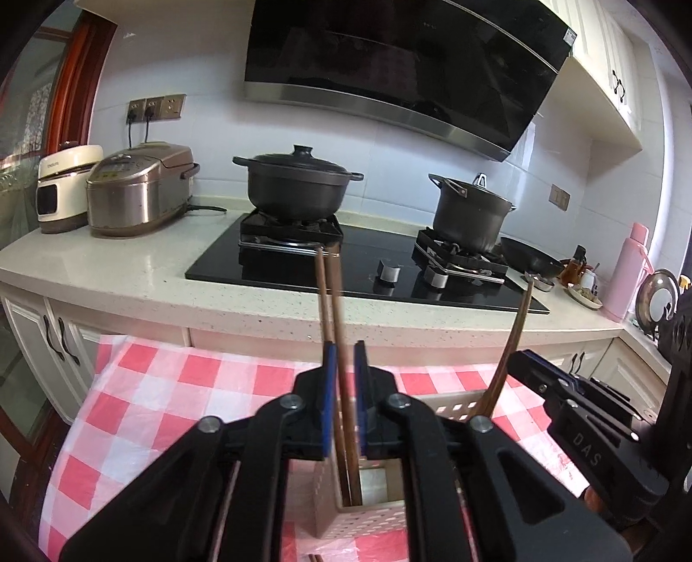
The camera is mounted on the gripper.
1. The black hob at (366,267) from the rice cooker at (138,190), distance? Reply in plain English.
They're about 542mm apart.
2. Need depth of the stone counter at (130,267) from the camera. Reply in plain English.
About 361mm from the camera.
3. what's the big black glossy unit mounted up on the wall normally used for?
It's a range hood, used to draw away smoke and steam while cooking.
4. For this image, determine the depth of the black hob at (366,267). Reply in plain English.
Estimated at 545mm.
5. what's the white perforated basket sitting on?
It's sitting on a surface covered with a pink and white checked cloth.
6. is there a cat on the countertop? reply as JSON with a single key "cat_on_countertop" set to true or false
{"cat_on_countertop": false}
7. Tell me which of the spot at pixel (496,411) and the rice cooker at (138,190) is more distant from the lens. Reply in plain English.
The rice cooker at (138,190) is the farther one.
